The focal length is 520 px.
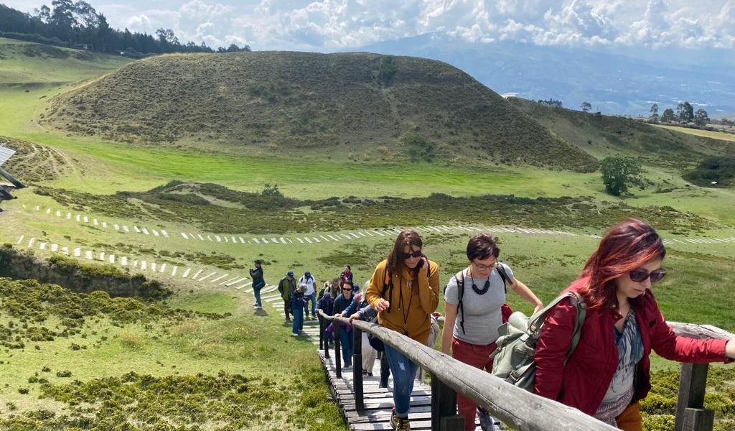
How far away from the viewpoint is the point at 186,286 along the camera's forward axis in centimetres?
2236

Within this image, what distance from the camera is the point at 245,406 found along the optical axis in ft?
34.3

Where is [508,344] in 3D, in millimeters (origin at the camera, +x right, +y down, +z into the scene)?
(1127, 1029, 4121)

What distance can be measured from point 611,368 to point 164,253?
1035 inches

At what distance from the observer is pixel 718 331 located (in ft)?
15.4

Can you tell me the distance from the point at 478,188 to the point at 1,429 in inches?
2614

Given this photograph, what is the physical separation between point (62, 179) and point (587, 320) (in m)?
58.5

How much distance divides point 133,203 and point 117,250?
1660 cm

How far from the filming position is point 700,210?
58625 mm

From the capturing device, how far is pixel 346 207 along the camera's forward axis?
5109 centimetres

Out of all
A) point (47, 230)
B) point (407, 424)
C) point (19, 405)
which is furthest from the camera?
point (47, 230)

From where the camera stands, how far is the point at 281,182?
6625cm

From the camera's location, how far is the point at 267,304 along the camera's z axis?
2141 centimetres

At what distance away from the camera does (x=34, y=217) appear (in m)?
27.2

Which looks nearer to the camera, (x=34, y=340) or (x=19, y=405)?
(x=19, y=405)

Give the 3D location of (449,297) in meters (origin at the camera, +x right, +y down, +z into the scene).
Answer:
(0.96, 0.95, 6.04)

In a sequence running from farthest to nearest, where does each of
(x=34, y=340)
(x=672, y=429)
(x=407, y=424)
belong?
1. (x=34, y=340)
2. (x=672, y=429)
3. (x=407, y=424)

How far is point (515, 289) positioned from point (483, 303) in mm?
826

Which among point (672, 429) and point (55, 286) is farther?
point (55, 286)

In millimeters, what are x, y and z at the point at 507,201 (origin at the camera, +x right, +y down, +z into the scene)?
(16009, -1605, 59156)

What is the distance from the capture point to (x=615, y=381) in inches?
149

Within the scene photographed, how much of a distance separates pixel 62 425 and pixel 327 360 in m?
5.28

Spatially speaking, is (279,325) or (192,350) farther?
(279,325)
